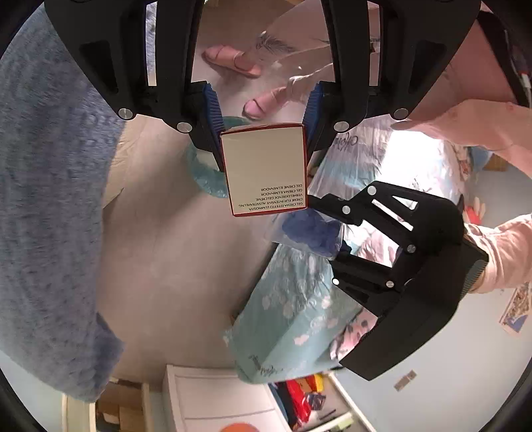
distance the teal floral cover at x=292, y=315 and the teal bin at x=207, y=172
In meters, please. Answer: 0.600
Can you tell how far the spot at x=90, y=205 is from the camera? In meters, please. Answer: 0.168
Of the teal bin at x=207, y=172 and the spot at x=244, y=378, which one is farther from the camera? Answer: spot at x=244, y=378
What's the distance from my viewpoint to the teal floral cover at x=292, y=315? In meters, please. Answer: 0.705
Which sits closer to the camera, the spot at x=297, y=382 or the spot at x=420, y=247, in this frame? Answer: spot at x=420, y=247
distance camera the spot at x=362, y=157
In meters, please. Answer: 0.633
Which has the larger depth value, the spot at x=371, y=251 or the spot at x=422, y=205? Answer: spot at x=371, y=251
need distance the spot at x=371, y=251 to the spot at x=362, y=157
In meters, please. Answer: 0.331
